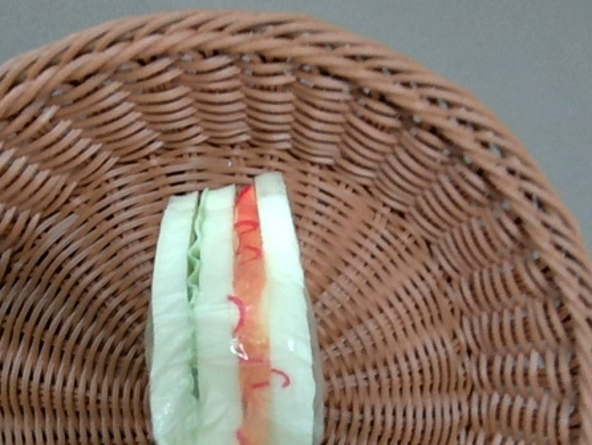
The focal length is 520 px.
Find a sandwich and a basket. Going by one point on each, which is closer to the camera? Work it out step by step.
Sandwich: at (234, 359), depth ≈ 14.0 cm
Basket: at (8, 307), depth ≈ 22.2 cm
Depths: 14.0 < 22.2
Closer to the camera: sandwich
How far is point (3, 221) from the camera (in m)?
0.20
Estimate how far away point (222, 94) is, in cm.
19.1
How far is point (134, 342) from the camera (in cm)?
22.6
